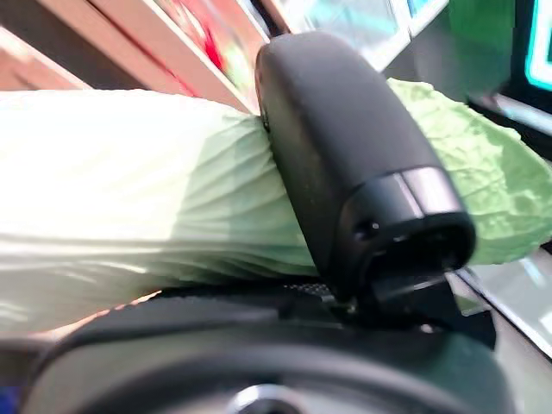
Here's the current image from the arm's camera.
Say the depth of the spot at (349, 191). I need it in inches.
2.1 inches
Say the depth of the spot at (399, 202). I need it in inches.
2.0 inches
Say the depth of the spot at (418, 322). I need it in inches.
2.2 inches
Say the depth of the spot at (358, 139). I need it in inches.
2.3 inches
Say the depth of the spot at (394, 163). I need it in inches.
2.1 inches
